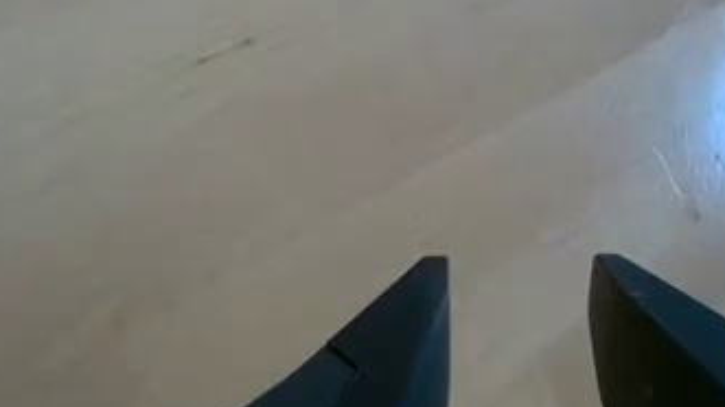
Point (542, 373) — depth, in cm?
29.7cm
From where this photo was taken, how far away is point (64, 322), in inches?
8.4in
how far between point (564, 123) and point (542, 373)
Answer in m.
0.110m
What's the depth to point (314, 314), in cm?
25.0cm
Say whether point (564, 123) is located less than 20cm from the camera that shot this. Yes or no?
No
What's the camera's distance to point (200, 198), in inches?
9.2in
